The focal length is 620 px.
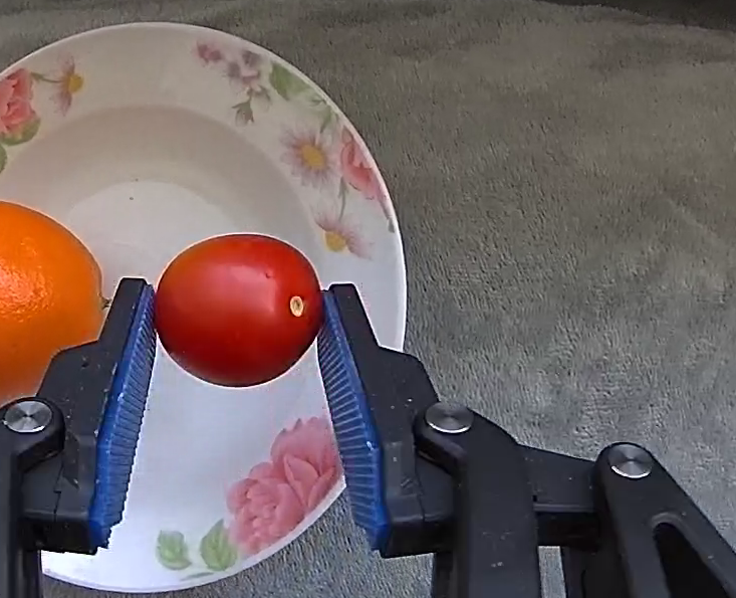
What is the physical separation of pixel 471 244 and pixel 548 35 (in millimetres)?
82

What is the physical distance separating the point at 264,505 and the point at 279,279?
82 mm

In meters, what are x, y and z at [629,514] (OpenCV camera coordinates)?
(0.035, 0.029, 0.073)

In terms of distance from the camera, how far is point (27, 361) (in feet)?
0.49

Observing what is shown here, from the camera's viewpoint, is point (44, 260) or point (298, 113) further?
point (298, 113)

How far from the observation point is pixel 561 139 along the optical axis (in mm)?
197

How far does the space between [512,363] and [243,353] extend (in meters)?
0.10

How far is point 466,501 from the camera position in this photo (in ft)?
0.24

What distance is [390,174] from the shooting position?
198 millimetres

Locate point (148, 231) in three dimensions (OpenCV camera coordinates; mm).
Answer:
(-73, -21, 195)

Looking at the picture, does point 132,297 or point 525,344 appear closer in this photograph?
point 132,297

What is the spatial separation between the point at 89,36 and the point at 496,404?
0.18 metres

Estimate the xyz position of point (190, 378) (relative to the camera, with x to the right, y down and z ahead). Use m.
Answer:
(-0.055, 0.026, 0.191)

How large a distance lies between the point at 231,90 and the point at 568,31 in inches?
4.90

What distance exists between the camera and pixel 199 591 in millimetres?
184

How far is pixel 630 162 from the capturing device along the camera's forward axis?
0.640 feet

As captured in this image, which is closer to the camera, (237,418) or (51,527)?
(51,527)

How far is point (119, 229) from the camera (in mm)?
196

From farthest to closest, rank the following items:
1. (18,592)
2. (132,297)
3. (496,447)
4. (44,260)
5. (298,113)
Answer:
(298,113)
(44,260)
(132,297)
(496,447)
(18,592)

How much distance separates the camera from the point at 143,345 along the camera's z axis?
104 mm

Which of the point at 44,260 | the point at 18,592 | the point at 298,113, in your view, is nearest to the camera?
the point at 18,592

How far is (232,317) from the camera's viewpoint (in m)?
0.11

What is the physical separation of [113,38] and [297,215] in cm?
8.5
